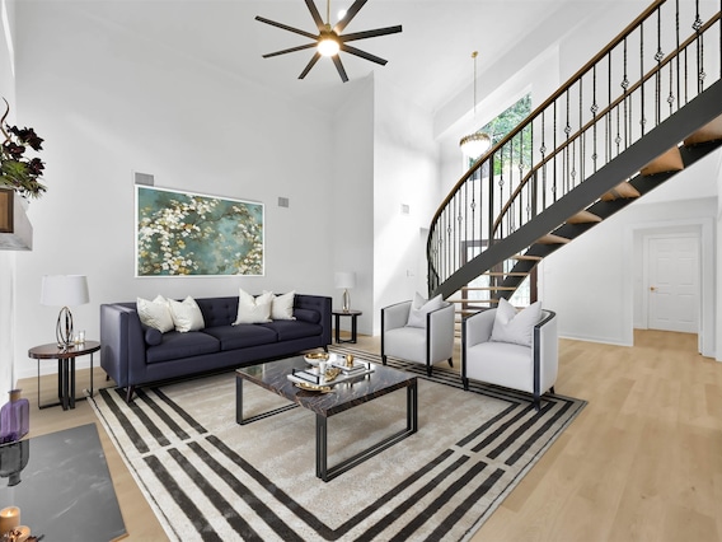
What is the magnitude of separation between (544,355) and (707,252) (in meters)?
3.97

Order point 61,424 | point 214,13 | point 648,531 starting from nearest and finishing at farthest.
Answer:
point 648,531 → point 61,424 → point 214,13

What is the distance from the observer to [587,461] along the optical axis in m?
2.33

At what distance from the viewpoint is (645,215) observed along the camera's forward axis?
5731 millimetres

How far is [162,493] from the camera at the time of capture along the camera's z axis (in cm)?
189

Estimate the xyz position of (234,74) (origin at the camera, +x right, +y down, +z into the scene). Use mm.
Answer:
(-1880, -2904, 5392)

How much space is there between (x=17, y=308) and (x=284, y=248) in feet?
11.1

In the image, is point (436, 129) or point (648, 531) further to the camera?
point (436, 129)

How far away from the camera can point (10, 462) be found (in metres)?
2.10

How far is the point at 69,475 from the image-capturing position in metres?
2.00

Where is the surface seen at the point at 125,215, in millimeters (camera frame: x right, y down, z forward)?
(-2866, -671, 4357)

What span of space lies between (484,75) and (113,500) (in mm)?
7889

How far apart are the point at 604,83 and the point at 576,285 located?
10.1 feet

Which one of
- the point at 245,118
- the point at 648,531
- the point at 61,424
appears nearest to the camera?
the point at 648,531

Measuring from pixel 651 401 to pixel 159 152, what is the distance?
5.92 metres

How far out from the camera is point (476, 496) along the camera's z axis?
195cm

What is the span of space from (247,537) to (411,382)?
1393 millimetres

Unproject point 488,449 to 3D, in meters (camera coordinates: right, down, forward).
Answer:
(0.82, 1.16, 2.45)

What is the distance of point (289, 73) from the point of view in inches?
222

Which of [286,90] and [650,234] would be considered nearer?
[286,90]

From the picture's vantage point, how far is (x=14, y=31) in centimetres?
359

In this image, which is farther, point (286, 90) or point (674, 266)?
point (674, 266)

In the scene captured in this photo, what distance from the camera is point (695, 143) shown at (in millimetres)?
3410
